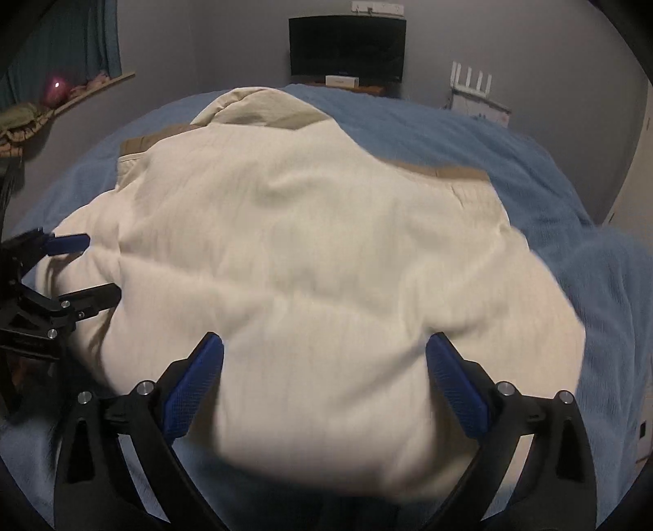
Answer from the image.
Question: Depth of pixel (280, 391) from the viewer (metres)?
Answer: 0.090 metres

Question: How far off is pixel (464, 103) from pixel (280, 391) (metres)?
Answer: 1.574 metres

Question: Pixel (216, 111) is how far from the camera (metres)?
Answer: 0.219 metres

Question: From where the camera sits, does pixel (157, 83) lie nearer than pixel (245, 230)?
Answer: nope

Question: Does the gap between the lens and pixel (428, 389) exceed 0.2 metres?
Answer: nope

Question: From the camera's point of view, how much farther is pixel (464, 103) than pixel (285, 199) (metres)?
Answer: 0.896 metres

